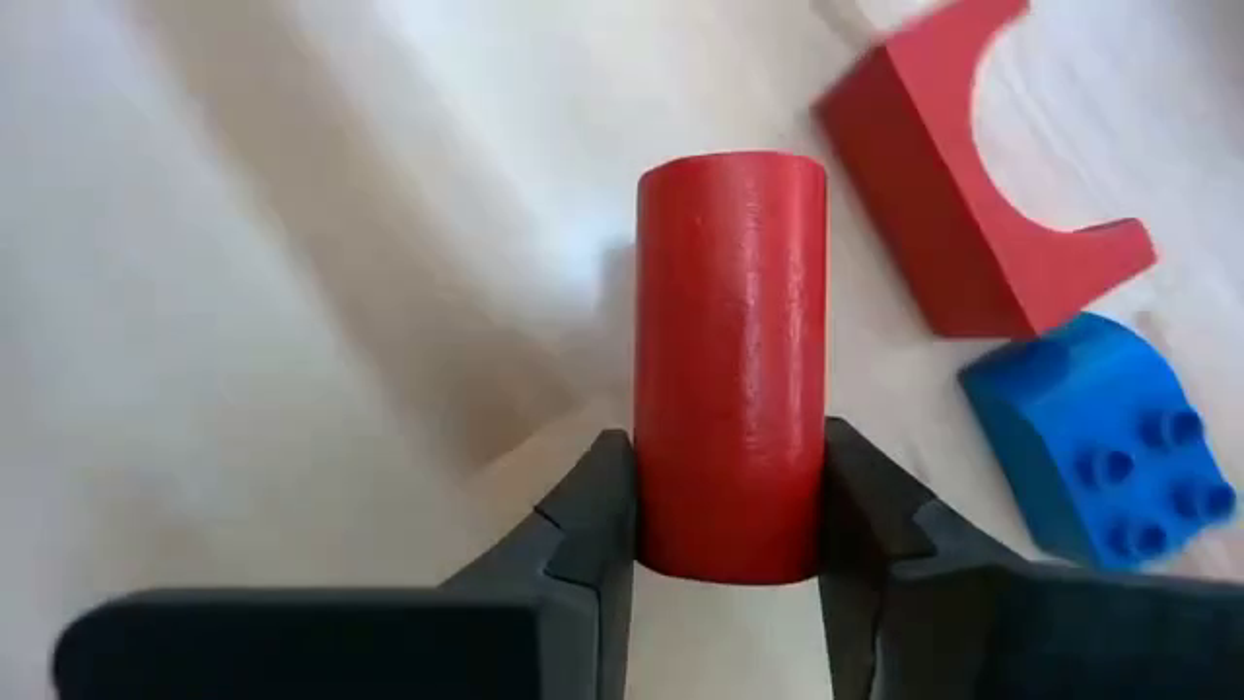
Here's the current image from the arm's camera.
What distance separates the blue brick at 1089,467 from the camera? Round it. The camera sees the blue brick at 1089,467 at a depth of 12 cm.
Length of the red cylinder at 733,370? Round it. Along its longest axis, the red cylinder at 733,370 measures 6 cm.
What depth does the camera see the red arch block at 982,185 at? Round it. Relative to the camera, the red arch block at 982,185 sits at a depth of 11 cm.
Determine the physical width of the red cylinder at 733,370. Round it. The span of the red cylinder at 733,370 from edge to edge is 3 cm.
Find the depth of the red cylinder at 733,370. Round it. Relative to the camera, the red cylinder at 733,370 sits at a depth of 8 cm.
